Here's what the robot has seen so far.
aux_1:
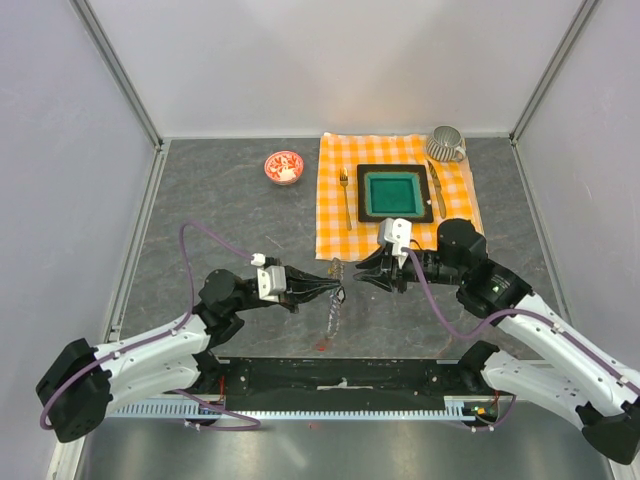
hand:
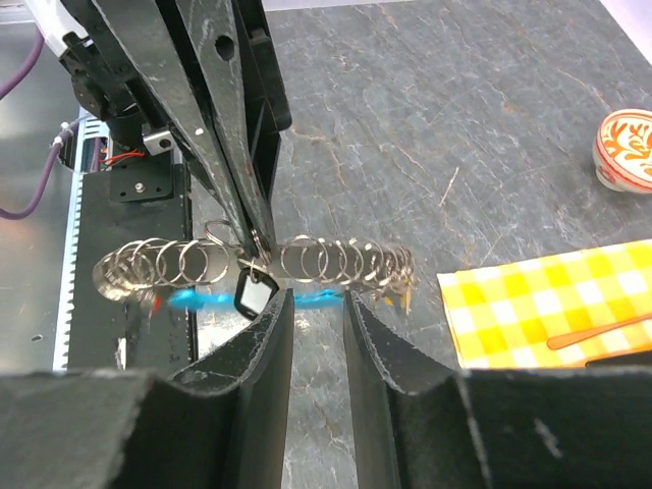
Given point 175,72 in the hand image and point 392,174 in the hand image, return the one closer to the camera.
point 175,72 in the hand image
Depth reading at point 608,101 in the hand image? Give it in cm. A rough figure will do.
57
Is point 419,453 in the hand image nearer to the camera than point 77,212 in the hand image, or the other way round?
point 419,453 in the hand image
